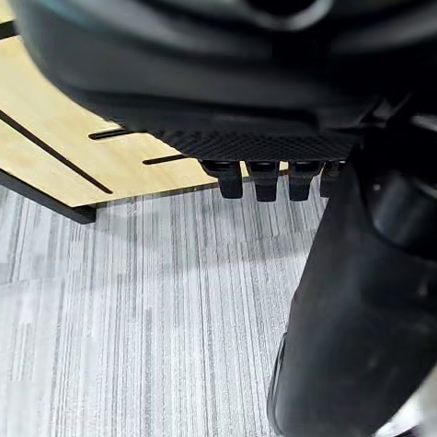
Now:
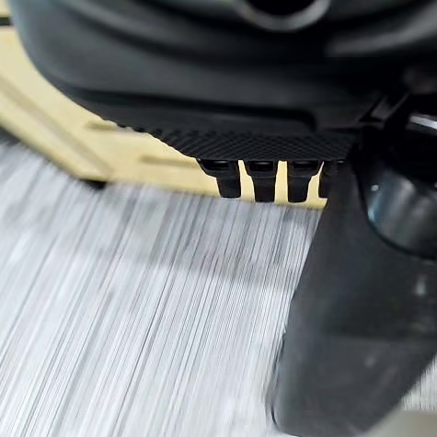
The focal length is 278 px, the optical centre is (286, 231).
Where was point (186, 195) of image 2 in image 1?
[184, 197]
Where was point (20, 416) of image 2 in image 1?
out of view
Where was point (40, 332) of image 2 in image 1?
[85, 374]
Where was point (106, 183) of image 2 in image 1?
[96, 212]
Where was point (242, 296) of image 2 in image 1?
[276, 267]
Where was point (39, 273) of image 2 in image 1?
[60, 320]
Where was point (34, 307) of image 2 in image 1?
[69, 354]
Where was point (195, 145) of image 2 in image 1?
on the gripper
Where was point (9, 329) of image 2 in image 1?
[50, 385]
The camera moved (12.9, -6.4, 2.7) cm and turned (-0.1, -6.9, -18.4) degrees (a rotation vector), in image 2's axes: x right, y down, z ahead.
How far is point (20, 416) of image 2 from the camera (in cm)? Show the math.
In image 1: out of view, so can't triangulate
Estimated depth ≈ 58.5 cm
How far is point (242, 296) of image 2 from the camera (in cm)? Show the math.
In image 1: (276, 267)
Lens distortion: small
With the camera's turn undone = (276, 267) rotated by (0.1, 6.9, 18.4) degrees = (298, 267)
Disparity in x = 298 − 242 = 56 px
Pixels from centre = 298 − 286 = 12 px
Depth = (focal length × move right − pixels from centre × move ahead) / disparity = (278 × 12.9 − 12 × 2.7) / 56 = (3586.2 − 32.4) / 56 = 3553.8 / 56 = 63.5 cm
